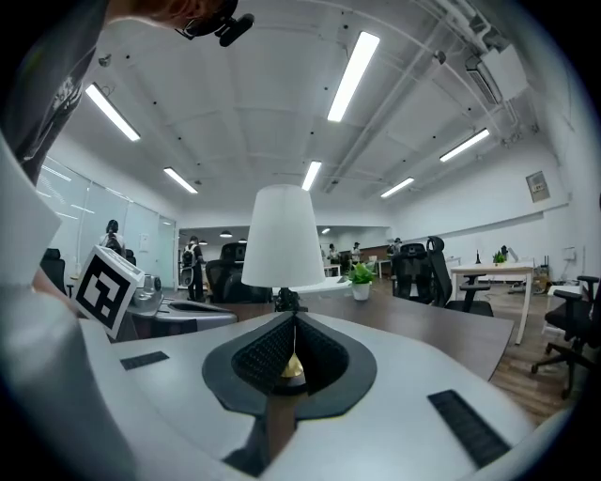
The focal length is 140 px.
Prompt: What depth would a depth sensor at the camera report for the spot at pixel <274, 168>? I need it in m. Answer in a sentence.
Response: The distance from the camera to the spot at pixel <274, 168> is 3.42 m.

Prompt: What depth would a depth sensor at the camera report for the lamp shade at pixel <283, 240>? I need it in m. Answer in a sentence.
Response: The distance from the camera to the lamp shade at pixel <283, 240> is 0.20 m.

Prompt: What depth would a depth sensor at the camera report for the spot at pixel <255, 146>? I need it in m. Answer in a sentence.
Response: The distance from the camera to the spot at pixel <255, 146> is 2.63 m.

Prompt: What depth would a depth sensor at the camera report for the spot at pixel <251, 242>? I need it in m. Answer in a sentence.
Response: The distance from the camera to the spot at pixel <251, 242> is 0.21 m.

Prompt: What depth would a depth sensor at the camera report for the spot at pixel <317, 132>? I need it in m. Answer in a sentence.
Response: The distance from the camera to the spot at pixel <317, 132> is 2.37 m.

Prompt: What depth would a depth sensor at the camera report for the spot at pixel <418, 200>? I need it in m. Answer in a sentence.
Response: The distance from the camera to the spot at pixel <418, 200> is 3.59 m.

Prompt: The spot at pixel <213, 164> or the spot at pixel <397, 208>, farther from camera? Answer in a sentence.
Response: When the spot at pixel <213, 164> and the spot at pixel <397, 208> are compared by camera distance, the farther is the spot at pixel <397, 208>.

